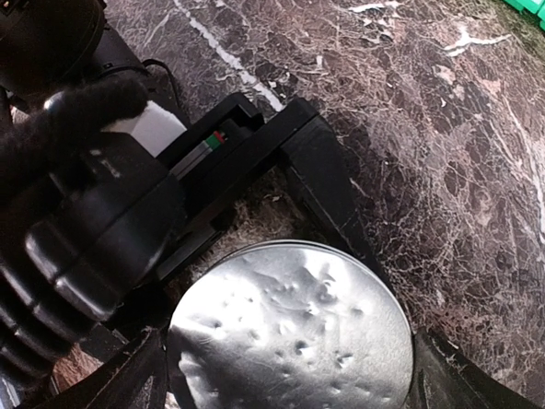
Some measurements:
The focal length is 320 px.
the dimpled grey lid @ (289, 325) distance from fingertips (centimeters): 1
